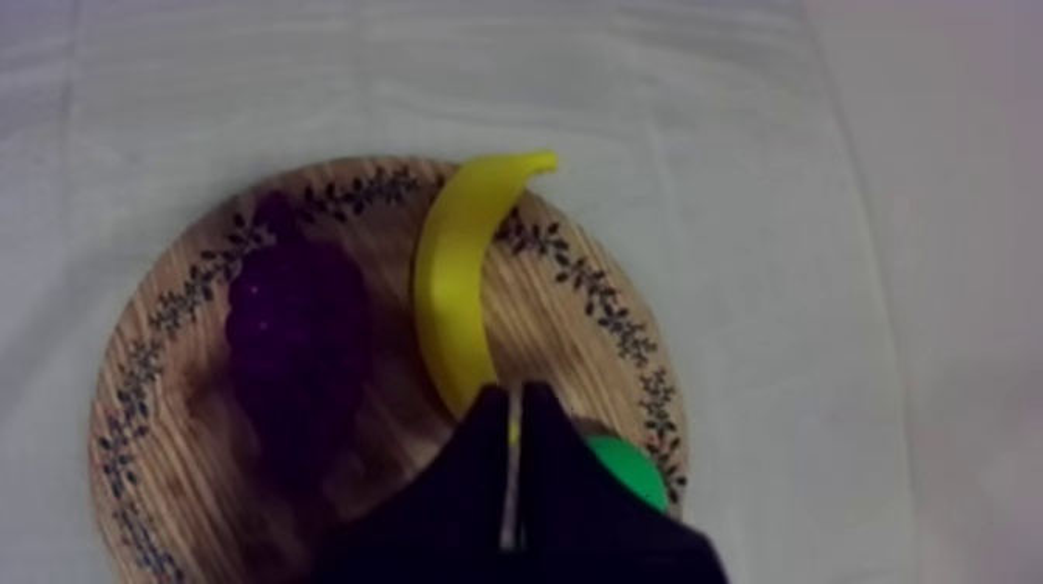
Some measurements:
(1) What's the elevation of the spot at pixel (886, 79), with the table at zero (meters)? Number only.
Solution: 0.038
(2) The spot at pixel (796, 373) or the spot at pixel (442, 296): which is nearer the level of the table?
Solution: spot at pixel (796, 373)
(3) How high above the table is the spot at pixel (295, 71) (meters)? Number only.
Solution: 0.000
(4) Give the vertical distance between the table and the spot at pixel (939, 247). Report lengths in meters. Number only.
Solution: 0.042
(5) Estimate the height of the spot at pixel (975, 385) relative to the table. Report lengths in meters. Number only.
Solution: 0.055
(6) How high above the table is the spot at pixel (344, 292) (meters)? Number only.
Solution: 0.041
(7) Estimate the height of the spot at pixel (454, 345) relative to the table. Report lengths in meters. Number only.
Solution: 0.030
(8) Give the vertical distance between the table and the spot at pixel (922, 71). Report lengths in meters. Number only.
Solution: 0.071
